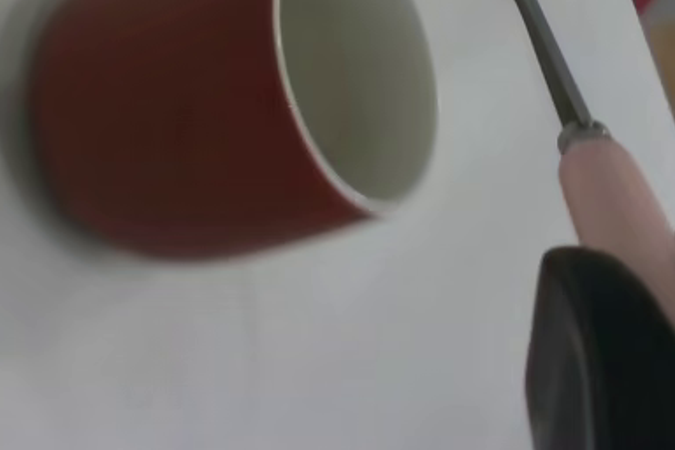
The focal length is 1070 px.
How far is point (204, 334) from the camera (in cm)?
34.5
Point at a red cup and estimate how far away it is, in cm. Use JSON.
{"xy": [234, 92], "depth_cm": 25.0}
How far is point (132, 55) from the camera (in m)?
0.269
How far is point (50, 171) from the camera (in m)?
0.298
